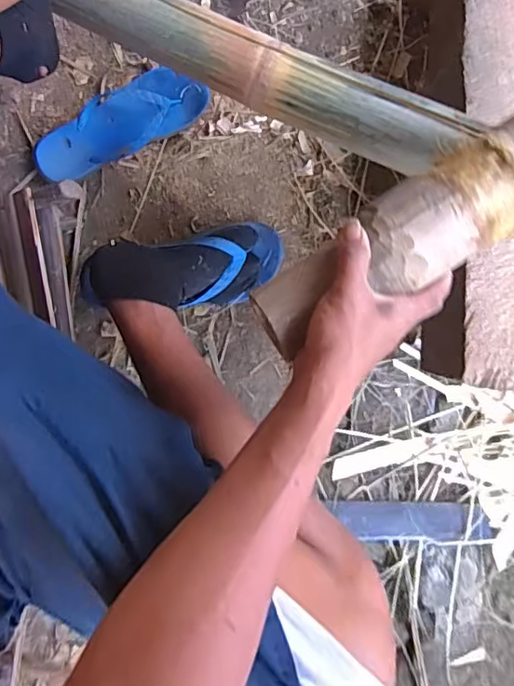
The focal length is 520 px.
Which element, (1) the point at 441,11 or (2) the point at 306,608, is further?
(1) the point at 441,11

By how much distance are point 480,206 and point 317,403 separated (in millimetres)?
209

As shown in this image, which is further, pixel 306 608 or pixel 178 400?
pixel 178 400

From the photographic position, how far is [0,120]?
69.0 cm

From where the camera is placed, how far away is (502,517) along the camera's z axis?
2.724 feet

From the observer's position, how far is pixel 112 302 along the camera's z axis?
60.0 centimetres

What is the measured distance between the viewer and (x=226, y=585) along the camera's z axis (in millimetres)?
368

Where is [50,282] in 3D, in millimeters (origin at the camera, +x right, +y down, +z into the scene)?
(-234, -77, 580)

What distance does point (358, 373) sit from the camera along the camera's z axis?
40.7 centimetres

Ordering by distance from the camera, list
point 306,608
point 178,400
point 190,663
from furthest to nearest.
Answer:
point 178,400 > point 306,608 > point 190,663

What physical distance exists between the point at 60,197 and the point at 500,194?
0.44 metres

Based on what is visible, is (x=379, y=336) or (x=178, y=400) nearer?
(x=379, y=336)

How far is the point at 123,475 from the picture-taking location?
434mm

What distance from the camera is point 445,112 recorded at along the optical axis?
515mm

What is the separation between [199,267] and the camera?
64.6 centimetres

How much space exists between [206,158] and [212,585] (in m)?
0.54

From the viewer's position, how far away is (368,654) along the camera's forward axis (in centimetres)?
46.8

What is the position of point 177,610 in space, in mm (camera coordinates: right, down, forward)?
(-49, 134, 367)

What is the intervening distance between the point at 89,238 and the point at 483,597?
27.51 inches

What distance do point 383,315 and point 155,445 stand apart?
0.21 meters

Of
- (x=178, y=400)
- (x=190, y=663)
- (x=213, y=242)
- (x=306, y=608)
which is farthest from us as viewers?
(x=213, y=242)

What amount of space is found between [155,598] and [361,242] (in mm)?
264

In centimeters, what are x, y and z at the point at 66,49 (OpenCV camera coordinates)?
(-30.1, -45.4, 68.9)
